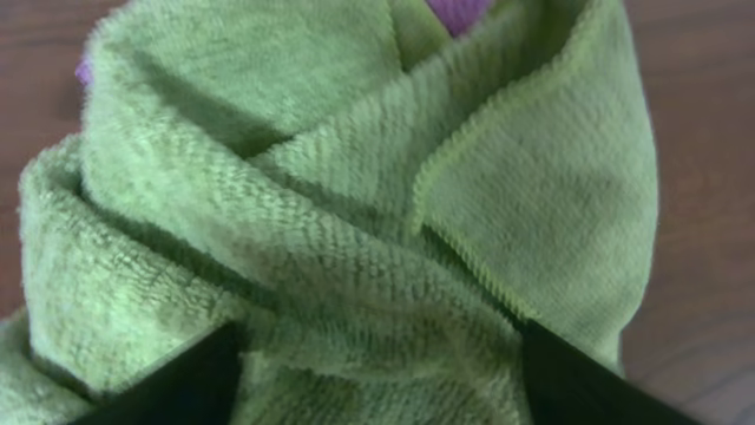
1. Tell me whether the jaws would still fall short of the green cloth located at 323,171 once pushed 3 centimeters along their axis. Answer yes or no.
no
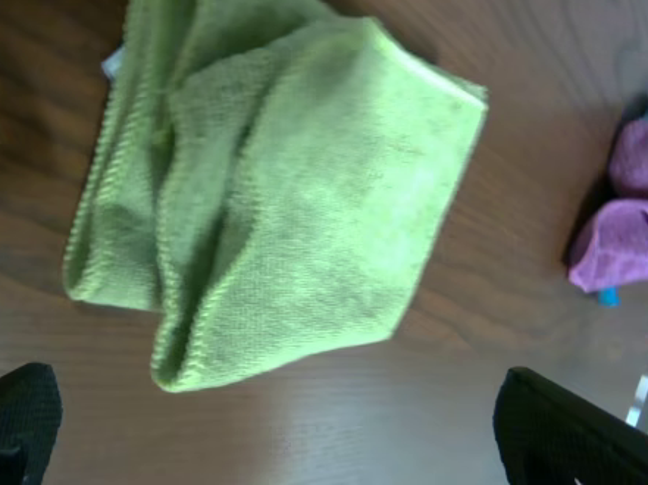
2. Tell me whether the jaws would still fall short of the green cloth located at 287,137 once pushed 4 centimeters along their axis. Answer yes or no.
yes
